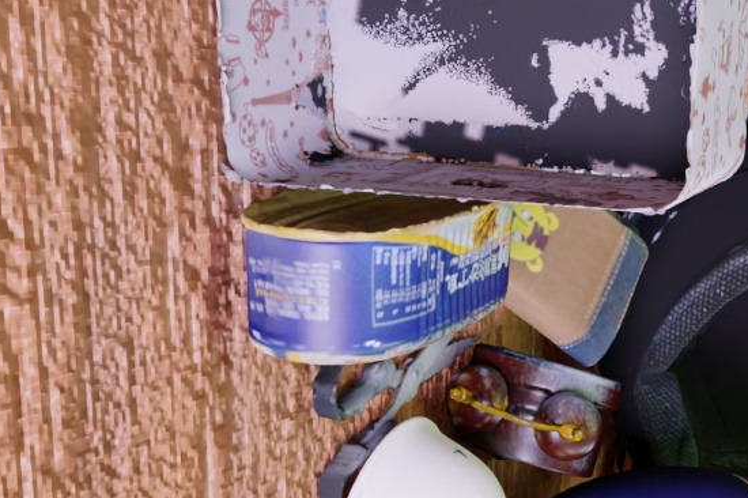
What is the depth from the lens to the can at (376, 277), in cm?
49.1
